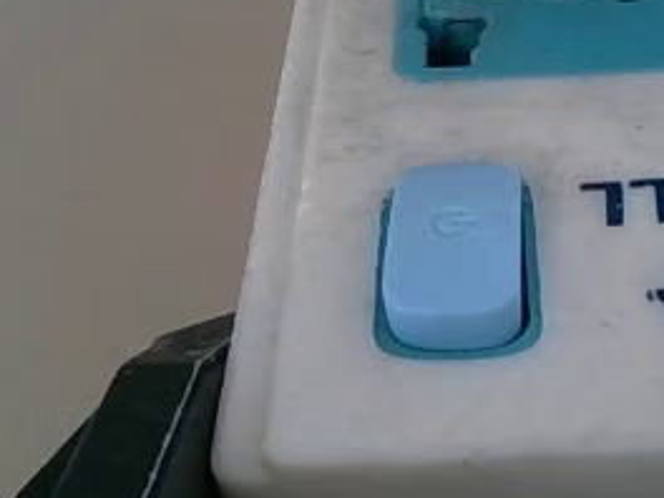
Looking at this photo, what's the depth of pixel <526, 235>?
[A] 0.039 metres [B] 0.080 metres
B
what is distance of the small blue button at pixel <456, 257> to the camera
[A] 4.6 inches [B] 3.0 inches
B
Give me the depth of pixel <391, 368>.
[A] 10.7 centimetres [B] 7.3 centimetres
B
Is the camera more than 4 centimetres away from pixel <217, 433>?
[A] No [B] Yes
B
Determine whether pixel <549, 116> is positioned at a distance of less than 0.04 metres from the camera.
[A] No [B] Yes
A
